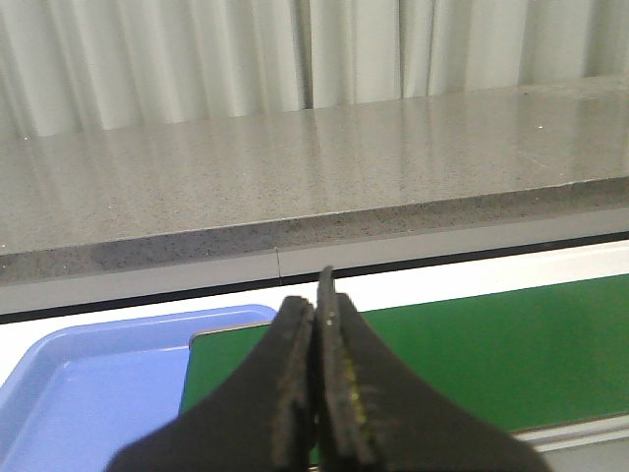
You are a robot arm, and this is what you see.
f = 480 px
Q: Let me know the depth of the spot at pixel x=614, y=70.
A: ~49.6 in.
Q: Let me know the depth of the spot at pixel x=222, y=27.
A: ~43.2 in.
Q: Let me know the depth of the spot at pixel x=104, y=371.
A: ~19.9 in.
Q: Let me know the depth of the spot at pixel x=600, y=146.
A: ~28.7 in.
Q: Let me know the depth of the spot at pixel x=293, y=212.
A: ~24.1 in.
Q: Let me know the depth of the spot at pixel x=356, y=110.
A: ~45.1 in.
